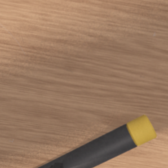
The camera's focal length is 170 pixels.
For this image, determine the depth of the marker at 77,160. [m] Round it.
The camera is 0.11 metres from the marker at 77,160.

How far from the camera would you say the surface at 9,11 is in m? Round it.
0.12 metres, roughly.

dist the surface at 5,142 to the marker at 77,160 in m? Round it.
0.06 metres

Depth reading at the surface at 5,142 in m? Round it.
Around 0.13 metres.

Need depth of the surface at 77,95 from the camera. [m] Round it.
Somewhere near 0.12 metres.

